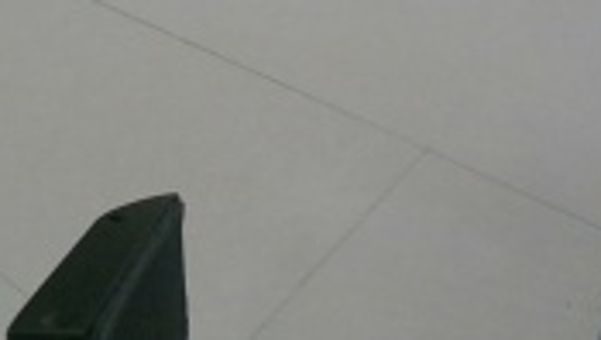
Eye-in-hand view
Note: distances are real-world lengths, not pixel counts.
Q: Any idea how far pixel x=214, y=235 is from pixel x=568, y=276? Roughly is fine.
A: Approximately 9 cm
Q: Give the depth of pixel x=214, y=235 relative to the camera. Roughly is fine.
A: Approximately 19 cm
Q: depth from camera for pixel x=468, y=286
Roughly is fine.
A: Approximately 17 cm
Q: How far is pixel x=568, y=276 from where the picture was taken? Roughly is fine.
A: Approximately 16 cm
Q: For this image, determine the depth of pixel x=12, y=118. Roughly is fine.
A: Approximately 23 cm
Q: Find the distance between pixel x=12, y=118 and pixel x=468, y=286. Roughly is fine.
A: Approximately 15 cm
